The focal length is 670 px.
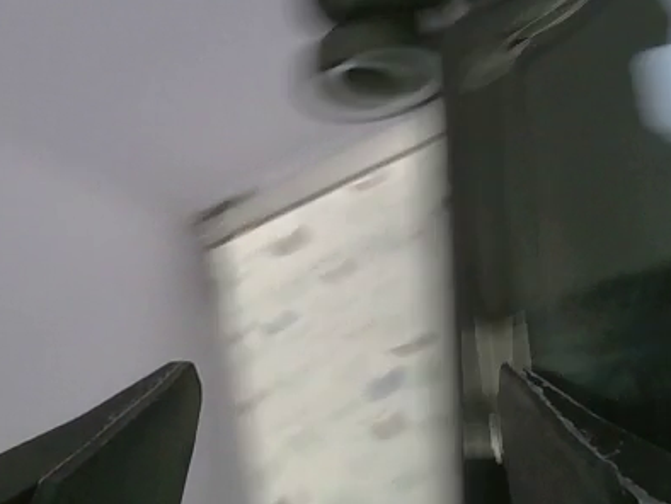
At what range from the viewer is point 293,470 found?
42.5 cm

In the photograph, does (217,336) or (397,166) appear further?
(217,336)

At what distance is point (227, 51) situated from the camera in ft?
1.27

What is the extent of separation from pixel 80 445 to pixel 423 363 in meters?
0.31

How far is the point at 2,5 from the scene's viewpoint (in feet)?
1.06

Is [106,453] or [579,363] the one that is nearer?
[106,453]

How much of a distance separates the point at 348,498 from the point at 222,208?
22.9 centimetres

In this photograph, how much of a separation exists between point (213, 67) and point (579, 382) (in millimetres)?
325

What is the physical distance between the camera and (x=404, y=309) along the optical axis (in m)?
0.41

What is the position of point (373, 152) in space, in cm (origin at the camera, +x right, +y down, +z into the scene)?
(2.6, -6.6, 44.1)

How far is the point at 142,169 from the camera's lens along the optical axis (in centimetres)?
46.8

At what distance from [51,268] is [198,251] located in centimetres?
13.1

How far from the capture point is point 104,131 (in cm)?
43.3

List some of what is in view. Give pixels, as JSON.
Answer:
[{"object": "black wheel", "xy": [377, 28]}, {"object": "dark shell", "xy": [612, 145]}]

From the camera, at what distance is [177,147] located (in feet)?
1.54

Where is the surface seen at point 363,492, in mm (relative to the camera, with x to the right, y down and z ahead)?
(17, 146, 397)

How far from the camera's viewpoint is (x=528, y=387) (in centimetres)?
12.2

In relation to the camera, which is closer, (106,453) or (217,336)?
(106,453)
